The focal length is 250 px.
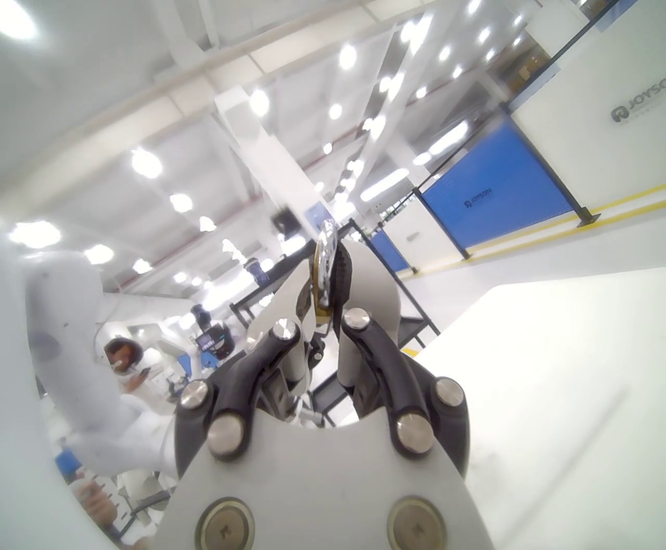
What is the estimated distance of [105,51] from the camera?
2.785 meters

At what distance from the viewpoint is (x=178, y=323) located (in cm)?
624.1

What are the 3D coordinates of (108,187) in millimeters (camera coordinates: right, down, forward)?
(-3681, -1282, 3969)

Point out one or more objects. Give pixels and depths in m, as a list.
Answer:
- padlock (320, 282): 0.120 m

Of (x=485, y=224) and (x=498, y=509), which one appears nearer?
(x=498, y=509)

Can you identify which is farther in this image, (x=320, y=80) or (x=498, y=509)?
(x=320, y=80)

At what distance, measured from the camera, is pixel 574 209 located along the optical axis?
196.9cm

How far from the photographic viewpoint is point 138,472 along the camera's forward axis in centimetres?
116.1

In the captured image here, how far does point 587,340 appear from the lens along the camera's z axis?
33.6 centimetres

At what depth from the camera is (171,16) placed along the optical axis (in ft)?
9.248

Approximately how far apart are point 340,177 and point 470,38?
4.145m

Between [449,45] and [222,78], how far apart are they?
4653mm

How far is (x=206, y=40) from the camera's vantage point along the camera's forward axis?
3.468m

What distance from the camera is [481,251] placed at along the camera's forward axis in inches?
122.77

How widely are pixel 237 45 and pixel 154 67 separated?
1.271 meters

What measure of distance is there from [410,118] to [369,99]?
1.349 metres

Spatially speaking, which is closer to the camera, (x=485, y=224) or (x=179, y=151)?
(x=485, y=224)

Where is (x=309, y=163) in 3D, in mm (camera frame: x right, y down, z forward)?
(-521, -2524, 6262)
